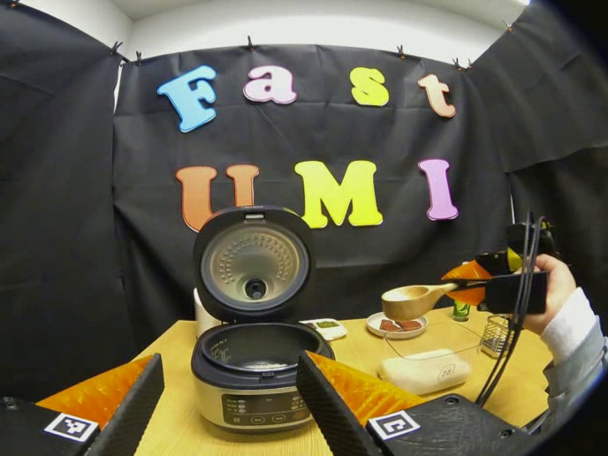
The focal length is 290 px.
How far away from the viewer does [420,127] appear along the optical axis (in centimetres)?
115.6

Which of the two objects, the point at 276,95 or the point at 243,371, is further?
the point at 276,95

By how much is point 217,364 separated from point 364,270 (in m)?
0.838

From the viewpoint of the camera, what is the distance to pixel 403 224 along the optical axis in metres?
1.127

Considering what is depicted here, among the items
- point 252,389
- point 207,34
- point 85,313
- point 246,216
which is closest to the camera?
point 252,389

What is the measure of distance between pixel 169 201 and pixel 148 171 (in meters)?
0.165

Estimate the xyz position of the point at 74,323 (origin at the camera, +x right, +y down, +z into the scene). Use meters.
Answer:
(-0.719, 0.360, 0.635)

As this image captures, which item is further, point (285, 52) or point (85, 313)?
point (285, 52)

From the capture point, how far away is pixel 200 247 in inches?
17.67

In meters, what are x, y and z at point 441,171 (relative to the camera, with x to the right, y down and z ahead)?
(0.633, -0.281, 1.146)

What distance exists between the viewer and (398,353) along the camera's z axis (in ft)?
2.103

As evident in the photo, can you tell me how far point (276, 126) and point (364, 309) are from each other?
908 mm

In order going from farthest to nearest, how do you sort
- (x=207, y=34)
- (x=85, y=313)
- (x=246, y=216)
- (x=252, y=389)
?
(x=207, y=34) > (x=85, y=313) > (x=246, y=216) > (x=252, y=389)

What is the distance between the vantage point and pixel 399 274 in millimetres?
1115

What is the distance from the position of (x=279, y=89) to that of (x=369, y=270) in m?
0.922

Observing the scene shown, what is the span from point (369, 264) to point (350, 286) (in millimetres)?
125

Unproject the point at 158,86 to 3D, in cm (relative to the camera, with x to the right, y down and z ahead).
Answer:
(-58.6, -72.0, 96.3)

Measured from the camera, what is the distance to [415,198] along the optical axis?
44.83 inches

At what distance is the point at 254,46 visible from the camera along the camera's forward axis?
1.047 metres

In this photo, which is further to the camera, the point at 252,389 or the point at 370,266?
the point at 370,266

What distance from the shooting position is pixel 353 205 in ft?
3.678

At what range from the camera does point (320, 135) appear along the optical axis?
3.636ft

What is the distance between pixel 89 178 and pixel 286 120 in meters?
0.805
